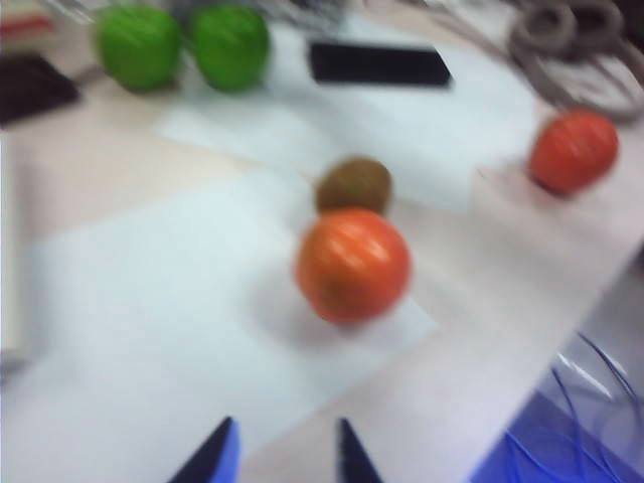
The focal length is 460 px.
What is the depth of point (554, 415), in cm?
106.6
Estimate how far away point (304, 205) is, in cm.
38.8
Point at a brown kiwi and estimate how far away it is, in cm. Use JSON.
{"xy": [358, 183], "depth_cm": 34.3}
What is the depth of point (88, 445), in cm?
24.9
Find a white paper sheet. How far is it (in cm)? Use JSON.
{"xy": [177, 324], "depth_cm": 30.2}
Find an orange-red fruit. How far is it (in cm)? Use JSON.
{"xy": [354, 264], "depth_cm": 25.9}
